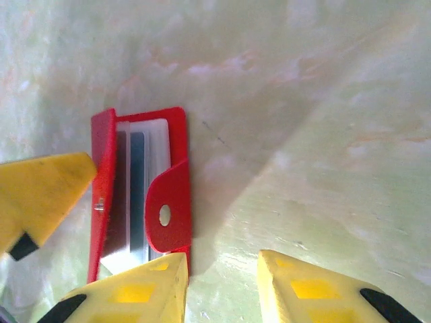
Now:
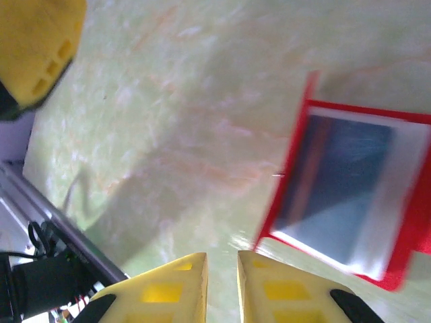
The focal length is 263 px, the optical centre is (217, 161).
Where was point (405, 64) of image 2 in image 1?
[144, 69]
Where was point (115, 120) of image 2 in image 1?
out of view
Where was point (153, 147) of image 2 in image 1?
hidden
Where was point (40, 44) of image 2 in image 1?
out of view
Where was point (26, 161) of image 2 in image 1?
out of view
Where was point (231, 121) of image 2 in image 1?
hidden
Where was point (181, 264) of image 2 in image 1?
on the gripper
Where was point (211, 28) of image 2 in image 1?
[34, 78]
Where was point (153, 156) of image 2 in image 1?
hidden
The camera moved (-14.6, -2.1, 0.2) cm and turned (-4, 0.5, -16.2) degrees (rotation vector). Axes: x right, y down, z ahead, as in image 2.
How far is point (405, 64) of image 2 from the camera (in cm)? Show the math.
Match in image 1: (144, 69)
Lens distortion: small
Corrected for the turn = (144, 69) rotated by (4, -0.5, 16.2) degrees = (171, 30)
Parallax in x = 171 - 405 = -234 px
Pixels from centre = 171 - 217 = -46 px
Depth = (focal length * move right - pixels from centre * move ahead) / parallax = (263 * (-14.6) - (-46) * 0.2) / (-234) = (-3839.8 - (-9.2)) / (-234) = -3830.6 / (-234) = 16.4 cm
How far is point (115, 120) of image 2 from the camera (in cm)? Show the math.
Match in image 1: out of view, so can't triangulate
Depth by eye: about 32.0 cm
